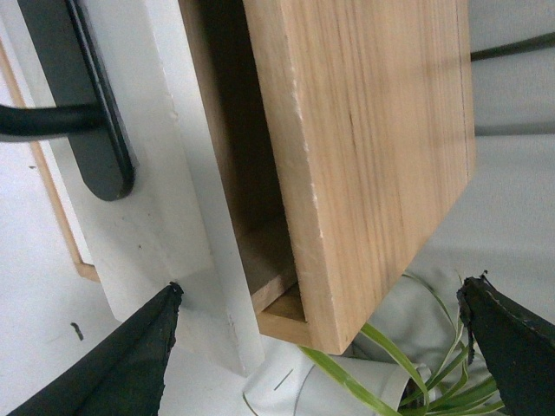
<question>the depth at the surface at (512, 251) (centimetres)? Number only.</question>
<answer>35.6</answer>
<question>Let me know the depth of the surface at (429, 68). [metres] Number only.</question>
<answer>0.184</answer>
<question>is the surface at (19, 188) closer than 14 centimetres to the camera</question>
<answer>No.</answer>
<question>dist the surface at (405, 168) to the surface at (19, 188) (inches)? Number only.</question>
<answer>8.9</answer>
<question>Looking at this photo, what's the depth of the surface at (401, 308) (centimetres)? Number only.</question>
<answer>45.7</answer>
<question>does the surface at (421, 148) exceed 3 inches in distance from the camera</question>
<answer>Yes.</answer>
